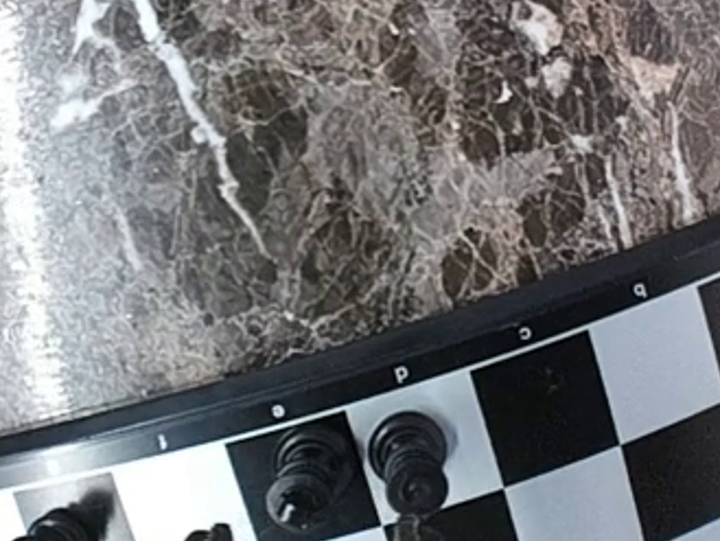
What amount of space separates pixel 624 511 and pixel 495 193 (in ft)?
0.299

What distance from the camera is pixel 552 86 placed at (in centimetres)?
19.9

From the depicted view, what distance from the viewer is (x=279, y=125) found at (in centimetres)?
20.0

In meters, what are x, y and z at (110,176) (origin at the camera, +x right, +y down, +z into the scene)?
(-0.070, -0.026, 0.201)

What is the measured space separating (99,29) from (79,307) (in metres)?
0.081

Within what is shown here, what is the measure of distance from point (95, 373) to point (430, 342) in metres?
0.093

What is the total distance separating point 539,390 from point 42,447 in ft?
0.424

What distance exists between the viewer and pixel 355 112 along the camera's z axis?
20.0 cm

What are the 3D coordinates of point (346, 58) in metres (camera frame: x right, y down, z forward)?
(-0.003, -0.058, 0.200)

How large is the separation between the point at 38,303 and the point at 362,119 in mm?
106

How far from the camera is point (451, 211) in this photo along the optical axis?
0.199 m

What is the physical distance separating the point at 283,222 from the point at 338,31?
55mm

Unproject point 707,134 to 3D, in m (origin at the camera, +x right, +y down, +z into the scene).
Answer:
(0.100, -0.036, 0.198)

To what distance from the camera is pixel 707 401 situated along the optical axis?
0.181 metres

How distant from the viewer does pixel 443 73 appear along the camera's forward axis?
0.199m

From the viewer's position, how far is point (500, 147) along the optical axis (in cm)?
19.9

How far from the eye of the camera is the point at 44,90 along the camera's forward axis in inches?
7.93

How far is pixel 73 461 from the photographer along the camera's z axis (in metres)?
0.184
